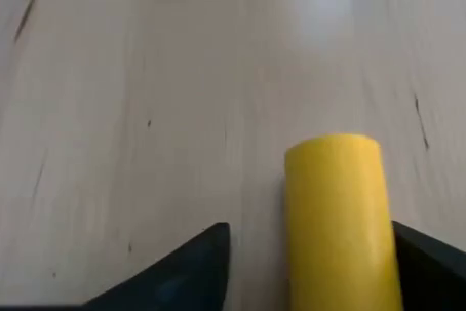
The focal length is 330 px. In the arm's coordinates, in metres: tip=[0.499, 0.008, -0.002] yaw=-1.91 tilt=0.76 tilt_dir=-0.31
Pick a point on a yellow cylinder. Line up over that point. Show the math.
Yellow cylinder: pixel (346, 301)
Spot straight below the gripper: (300, 238)
Error right in the picture ≈ 0.008 m
Error up in the picture ≈ -0.022 m
Picture right, in the arm's axes = (cos(yaw), sin(yaw)) = (cos(-1.91), sin(-1.91)) = (-0.333, -0.943)
Picture up, in the arm's axes = (-sin(yaw), cos(yaw)) = (0.943, -0.333)
Move = error right × picture right + error up × picture up = 0.008 × (-0.333, -0.943) + (-0.022) × (0.943, -0.333) = (-0.023, 0.000) m
New position = tip + move = (0.499, 0.008) + (-0.023, 0.000) = (0.476, 0.008) m
Distance to move = √((-0.023)² + 0.000²) = 0.023 m
Already lined up (within 0.02 m)? 0.023 ≥ 0.02, so no
